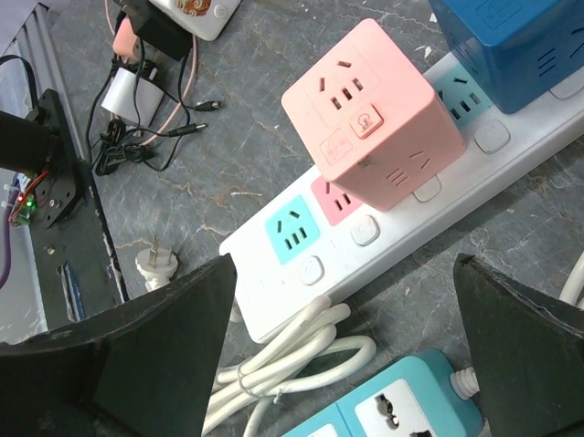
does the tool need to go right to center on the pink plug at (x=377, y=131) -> Yep
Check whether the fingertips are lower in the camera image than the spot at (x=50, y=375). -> Nope
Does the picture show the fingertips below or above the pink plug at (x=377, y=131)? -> Below
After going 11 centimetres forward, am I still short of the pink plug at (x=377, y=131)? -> Nope
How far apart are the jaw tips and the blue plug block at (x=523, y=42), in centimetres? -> About 10.9 centimetres
